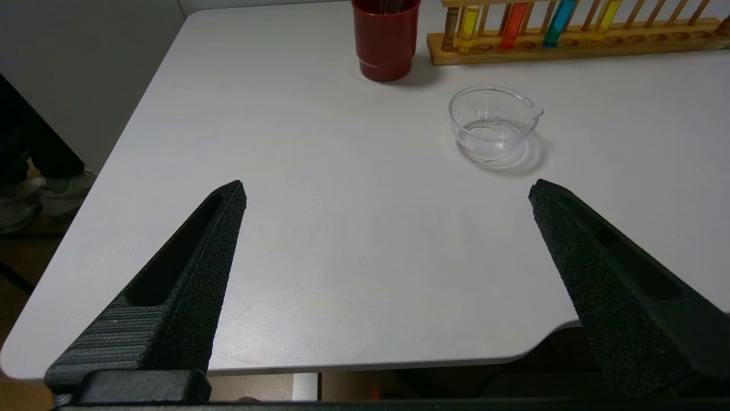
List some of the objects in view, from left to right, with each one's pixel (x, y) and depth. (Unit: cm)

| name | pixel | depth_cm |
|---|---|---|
| shoe | [60, 198] | 145.2 |
| red cup | [385, 43] | 43.5 |
| test tube | [447, 41] | 49.0 |
| test tube | [466, 35] | 48.3 |
| clear glass dish | [488, 122] | 40.4 |
| test tube | [512, 25] | 47.1 |
| wooden test tube rack | [652, 36] | 47.1 |

